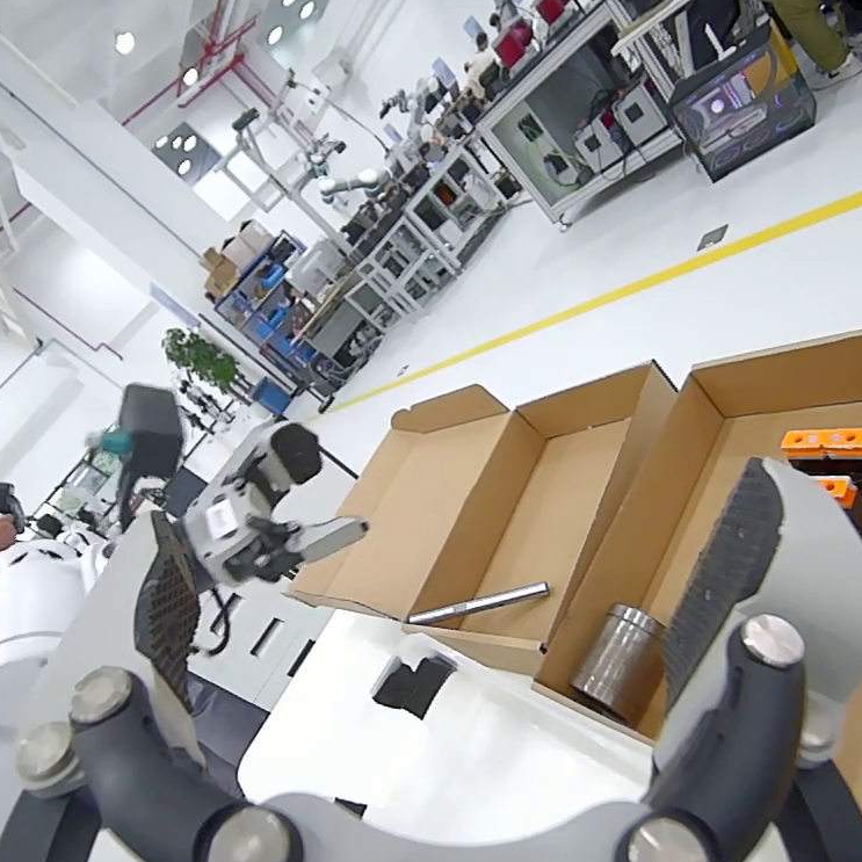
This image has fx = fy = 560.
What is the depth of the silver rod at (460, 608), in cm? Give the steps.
Actual span ≈ 15.7 cm
Endpoints: (406, 622), (549, 587)
Apparent span = √((549 − 406)² + (622 − 587)²) = 147 px
Distance from the camera = focal length × actual span / apparent span = 560 × 15.7 / 147 = 59.8 cm
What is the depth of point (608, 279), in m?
2.721
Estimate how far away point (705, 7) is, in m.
2.338
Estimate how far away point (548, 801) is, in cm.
41.4
